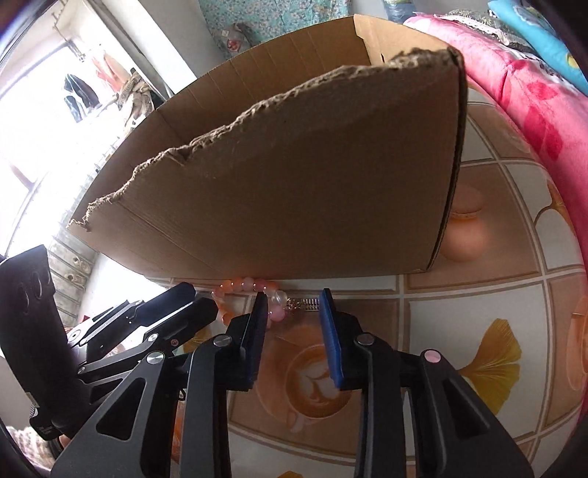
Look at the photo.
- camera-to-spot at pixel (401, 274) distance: 5 inches
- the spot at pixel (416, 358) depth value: 3 inches
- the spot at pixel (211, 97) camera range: 10 inches
